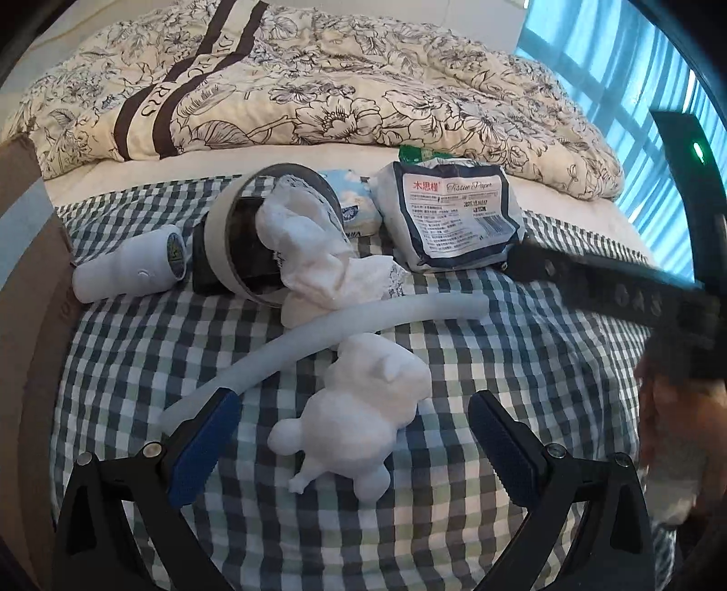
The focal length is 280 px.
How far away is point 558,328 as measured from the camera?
18.4 cm

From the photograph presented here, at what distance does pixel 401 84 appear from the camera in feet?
0.99

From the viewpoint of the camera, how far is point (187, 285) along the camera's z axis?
6.54 inches

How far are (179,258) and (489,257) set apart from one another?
0.23 m

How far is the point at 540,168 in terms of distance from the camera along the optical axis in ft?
1.09

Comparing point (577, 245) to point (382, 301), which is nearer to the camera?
point (382, 301)

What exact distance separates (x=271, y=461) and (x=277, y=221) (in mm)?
109

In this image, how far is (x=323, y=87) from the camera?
0.951 feet

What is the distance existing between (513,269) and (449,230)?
73mm

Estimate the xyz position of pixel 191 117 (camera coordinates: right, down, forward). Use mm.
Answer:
(-215, -260, 260)

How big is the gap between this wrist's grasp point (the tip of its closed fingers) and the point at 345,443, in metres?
0.03

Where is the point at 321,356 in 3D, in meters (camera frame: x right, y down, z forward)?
(-0.017, 0.024, 0.149)

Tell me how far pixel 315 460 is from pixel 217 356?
0.263 ft

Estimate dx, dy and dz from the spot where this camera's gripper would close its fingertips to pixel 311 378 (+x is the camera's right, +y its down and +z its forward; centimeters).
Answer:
(-2.1, -0.1, 1.1)

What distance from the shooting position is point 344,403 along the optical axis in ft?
0.35

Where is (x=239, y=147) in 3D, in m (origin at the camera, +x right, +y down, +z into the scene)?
(-0.150, -0.219, 0.305)

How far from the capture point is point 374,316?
14.6 centimetres

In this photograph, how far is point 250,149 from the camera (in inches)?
11.77

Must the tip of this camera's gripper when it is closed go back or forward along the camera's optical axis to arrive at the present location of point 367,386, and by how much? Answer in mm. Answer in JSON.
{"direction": "back", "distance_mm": 24}

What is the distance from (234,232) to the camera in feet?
0.41

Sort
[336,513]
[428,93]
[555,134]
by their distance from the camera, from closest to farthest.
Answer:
[336,513], [428,93], [555,134]

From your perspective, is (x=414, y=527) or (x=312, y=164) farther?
(x=312, y=164)

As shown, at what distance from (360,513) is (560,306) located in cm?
22.6

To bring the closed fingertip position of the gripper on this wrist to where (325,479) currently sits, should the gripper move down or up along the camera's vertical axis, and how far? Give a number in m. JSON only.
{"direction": "down", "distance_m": 0.041}

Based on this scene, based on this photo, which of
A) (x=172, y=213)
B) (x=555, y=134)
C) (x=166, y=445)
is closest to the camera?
(x=166, y=445)

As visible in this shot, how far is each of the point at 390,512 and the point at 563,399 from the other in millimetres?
141

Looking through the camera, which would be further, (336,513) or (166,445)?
(336,513)
